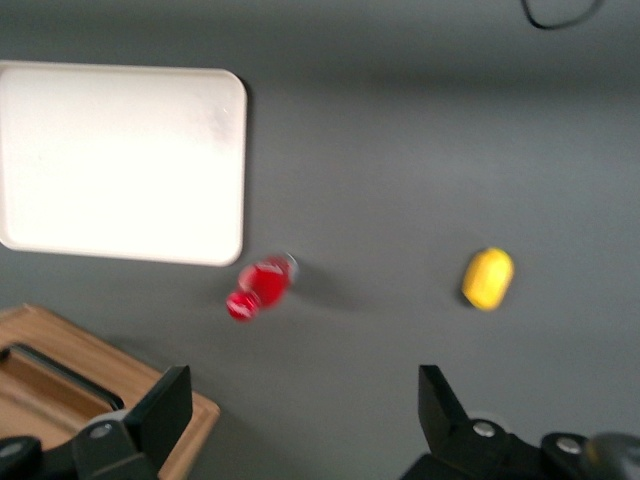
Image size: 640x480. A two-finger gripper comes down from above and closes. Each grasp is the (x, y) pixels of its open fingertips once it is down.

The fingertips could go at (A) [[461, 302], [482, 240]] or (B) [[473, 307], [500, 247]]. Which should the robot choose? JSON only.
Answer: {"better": "B", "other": "slips"}

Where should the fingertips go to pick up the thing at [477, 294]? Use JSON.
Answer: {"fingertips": [[462, 263], [506, 292]]}

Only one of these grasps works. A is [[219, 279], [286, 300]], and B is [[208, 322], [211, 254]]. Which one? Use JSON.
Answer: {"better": "A", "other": "misses"}

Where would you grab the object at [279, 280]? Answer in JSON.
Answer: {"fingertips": [[230, 283], [269, 316]]}

